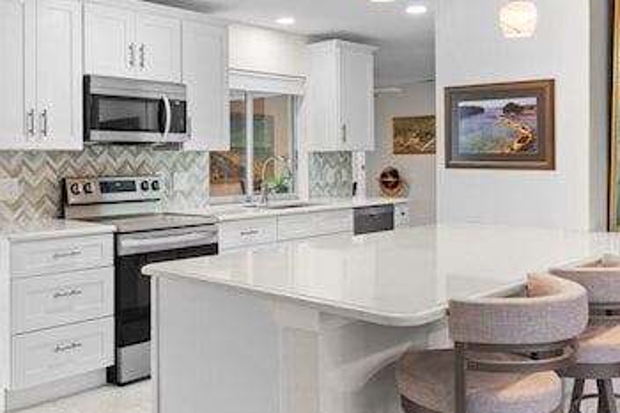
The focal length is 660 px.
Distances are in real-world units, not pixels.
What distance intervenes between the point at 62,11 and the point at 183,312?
241cm

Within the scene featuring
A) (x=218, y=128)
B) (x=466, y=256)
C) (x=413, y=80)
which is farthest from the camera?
(x=413, y=80)

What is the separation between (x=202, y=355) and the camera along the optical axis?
7.00 ft

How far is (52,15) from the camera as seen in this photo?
12.2 ft

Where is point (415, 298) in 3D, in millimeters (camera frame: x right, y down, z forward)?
(268, 235, 1757)

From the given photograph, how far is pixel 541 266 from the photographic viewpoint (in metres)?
2.30

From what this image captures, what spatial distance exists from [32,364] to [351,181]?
12.3ft

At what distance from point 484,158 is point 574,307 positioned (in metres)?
2.17

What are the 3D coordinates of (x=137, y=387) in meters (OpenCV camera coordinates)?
(-0.99, 1.02, 3.76)

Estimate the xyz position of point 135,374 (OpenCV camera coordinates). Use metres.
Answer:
(-1.02, 0.97, 3.83)

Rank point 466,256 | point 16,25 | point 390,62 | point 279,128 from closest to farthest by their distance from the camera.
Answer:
point 466,256 → point 16,25 → point 279,128 → point 390,62

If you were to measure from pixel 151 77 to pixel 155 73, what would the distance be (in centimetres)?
4

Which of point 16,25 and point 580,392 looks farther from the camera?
point 16,25

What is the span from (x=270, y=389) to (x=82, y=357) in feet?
6.63

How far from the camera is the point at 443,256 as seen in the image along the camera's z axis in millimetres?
2486

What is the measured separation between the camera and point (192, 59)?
453 cm

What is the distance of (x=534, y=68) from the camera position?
363 centimetres

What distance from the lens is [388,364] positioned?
2.13 metres

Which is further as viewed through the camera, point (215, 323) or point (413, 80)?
point (413, 80)

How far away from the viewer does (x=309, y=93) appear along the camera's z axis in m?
5.89

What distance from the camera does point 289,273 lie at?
210 cm

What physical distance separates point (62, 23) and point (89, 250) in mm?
1364

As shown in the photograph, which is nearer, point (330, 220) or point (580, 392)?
point (580, 392)
